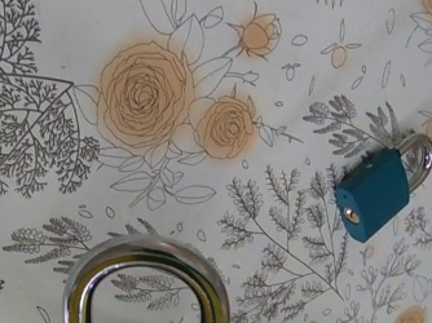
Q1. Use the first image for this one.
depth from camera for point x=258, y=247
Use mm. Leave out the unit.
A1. 247

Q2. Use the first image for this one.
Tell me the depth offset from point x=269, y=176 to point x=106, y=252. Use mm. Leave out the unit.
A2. -159

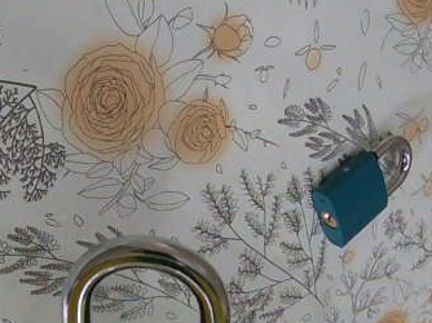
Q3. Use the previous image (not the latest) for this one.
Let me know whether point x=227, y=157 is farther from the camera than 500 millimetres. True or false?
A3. False

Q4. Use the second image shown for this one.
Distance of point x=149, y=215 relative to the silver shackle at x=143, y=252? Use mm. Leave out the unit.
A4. 128

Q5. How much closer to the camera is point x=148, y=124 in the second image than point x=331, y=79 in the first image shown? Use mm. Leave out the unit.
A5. 50

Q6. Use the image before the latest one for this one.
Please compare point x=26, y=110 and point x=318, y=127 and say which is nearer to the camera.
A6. point x=26, y=110

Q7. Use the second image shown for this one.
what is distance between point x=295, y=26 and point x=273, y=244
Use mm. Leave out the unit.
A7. 102

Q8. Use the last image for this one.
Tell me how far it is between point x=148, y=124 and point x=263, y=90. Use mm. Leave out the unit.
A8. 57

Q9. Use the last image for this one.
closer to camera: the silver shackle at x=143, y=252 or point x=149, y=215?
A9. silver shackle at x=143, y=252

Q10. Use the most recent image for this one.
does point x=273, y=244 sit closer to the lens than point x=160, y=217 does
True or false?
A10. False

